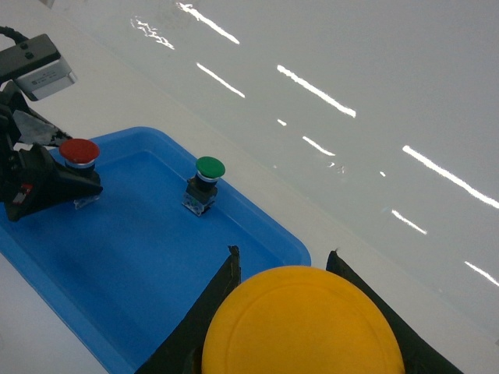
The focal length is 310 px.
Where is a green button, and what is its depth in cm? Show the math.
Location: (210, 167)
Endpoints: (196, 167), (224, 167)
Span in the image = 224 - 196 = 28 px
Physical span ≈ 3.4 cm
Distance from the camera = focal length * physical span / span in the image = 310 * 3.4 / 28 = 37.6 cm
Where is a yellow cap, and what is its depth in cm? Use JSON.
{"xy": [293, 319], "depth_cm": 6.2}
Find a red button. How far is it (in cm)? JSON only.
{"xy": [79, 151], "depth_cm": 32.3}
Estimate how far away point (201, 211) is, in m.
0.415
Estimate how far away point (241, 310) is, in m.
0.064
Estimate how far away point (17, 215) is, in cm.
26.3
